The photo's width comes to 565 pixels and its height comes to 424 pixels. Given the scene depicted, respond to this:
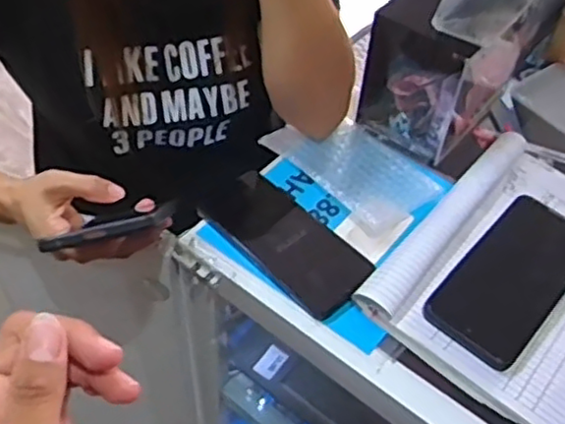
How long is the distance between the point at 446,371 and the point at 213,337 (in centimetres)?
25.4

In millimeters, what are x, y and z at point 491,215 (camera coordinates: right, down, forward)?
(190, 3, 615)

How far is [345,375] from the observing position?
0.530 meters

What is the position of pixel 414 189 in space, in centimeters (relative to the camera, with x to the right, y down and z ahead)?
(12.2, -2.1, 62.4)

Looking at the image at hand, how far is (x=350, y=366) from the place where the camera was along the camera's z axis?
0.522 m

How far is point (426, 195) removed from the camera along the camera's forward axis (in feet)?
2.039

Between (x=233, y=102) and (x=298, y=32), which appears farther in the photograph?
(x=233, y=102)

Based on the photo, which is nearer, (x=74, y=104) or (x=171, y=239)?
(x=171, y=239)

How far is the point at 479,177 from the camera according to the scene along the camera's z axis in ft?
2.049

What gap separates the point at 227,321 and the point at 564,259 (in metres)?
0.316

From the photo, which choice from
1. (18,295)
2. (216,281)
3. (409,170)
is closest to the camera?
(216,281)

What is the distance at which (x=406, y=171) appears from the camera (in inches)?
25.16

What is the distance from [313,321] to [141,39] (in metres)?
0.334

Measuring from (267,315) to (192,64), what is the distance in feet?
0.939

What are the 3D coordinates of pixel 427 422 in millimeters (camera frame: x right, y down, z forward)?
(106, 153, 496)

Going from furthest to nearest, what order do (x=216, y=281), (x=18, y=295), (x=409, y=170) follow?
1. (x=18, y=295)
2. (x=409, y=170)
3. (x=216, y=281)

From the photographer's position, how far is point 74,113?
0.673m

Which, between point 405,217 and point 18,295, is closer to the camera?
point 405,217

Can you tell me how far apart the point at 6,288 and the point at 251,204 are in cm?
32.8

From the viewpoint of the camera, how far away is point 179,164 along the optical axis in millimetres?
886

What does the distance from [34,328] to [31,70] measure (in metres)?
0.453

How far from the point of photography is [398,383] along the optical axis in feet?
1.688

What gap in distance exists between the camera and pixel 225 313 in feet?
2.169
